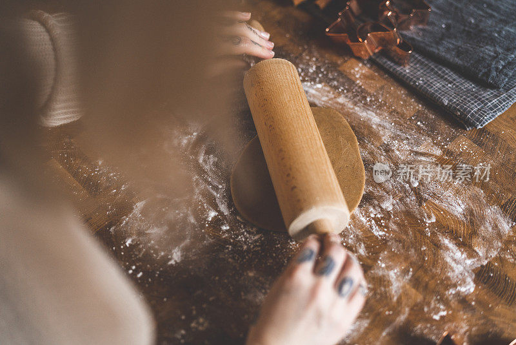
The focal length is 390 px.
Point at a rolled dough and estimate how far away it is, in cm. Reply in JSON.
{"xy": [260, 181], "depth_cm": 49.1}
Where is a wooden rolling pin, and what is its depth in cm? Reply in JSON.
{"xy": [294, 150], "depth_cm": 43.7}
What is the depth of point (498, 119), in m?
0.55
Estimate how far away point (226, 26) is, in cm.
58.2
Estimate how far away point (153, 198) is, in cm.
50.2
